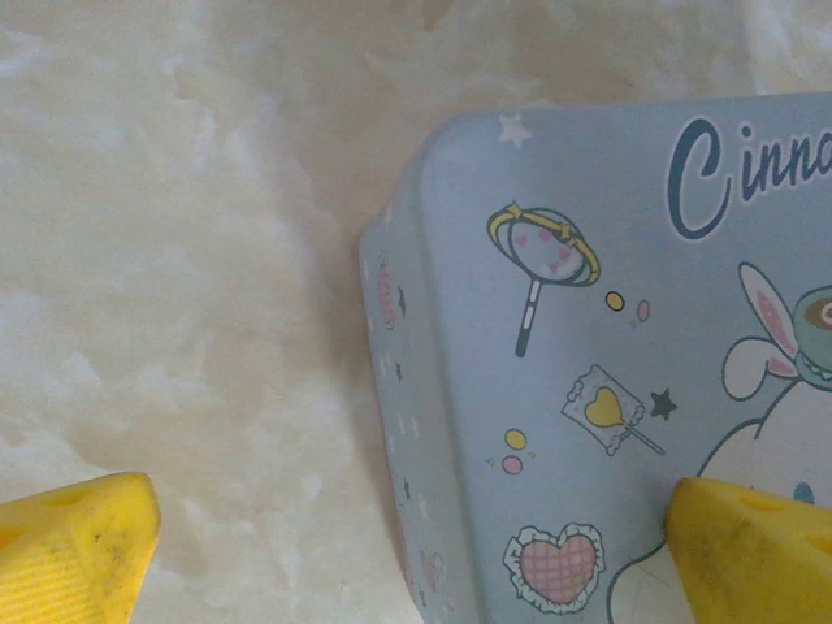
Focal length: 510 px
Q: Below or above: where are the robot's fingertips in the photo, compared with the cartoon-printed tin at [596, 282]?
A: Below.
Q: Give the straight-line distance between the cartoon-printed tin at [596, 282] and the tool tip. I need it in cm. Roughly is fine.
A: About 5 centimetres.
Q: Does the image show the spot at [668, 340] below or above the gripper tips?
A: Above.
